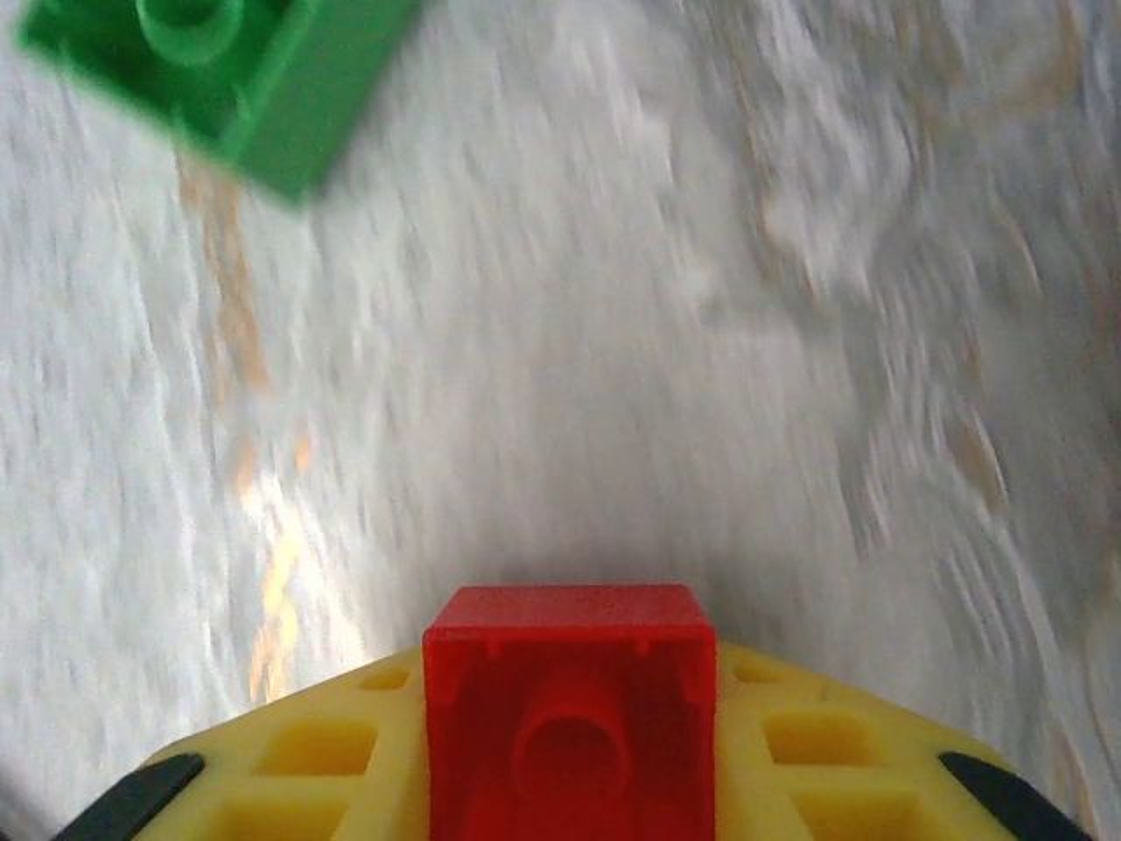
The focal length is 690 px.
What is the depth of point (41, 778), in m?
0.11
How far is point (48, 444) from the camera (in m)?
0.10
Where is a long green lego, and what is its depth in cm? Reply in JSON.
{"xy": [232, 79], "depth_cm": 8.6}
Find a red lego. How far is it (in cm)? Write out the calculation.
Position in the image: (570, 696)
Edges: (426, 713), (713, 713)
Size in the image = 713 − 426 = 287 px
Physical size ≈ 2.9 cm
Depth = focal length × physical size ÷ size in the image = 690 × 2.9 ÷ 287 = 7.0 cm
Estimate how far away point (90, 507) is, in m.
0.10
